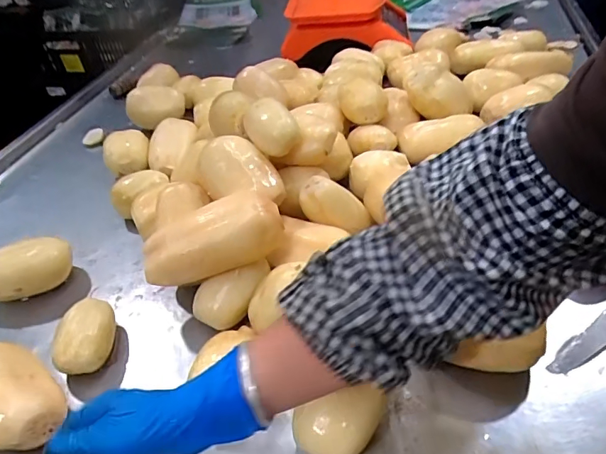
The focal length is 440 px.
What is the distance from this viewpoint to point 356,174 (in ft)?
2.166

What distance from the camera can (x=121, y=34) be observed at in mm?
1539

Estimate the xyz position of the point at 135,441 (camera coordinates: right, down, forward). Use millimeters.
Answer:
(-120, 153, 317)

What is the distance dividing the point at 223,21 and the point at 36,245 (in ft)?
3.586

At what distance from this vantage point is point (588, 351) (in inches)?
18.01

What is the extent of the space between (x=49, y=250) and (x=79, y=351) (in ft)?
0.573

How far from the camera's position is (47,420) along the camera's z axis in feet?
1.338

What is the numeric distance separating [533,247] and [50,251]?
1.844 feet

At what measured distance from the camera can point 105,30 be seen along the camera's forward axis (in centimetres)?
161.6

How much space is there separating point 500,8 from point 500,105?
0.630 metres

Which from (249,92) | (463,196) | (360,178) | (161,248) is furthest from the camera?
(249,92)

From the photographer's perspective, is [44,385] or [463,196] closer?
[463,196]

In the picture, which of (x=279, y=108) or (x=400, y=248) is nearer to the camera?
(x=400, y=248)

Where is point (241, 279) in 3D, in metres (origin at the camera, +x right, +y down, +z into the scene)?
(-0.070, 0.060, 0.505)

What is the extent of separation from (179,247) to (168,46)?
955 mm

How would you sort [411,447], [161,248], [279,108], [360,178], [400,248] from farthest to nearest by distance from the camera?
[360,178]
[279,108]
[161,248]
[411,447]
[400,248]

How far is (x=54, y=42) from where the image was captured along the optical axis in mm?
1697

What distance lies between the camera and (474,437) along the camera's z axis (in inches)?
15.96

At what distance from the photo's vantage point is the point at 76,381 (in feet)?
1.581

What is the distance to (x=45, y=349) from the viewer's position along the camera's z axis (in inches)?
21.12

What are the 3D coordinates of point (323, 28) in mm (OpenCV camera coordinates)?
(44, -433, 968)

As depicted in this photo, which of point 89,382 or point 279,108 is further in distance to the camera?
point 279,108

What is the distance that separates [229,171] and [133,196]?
7.58 inches
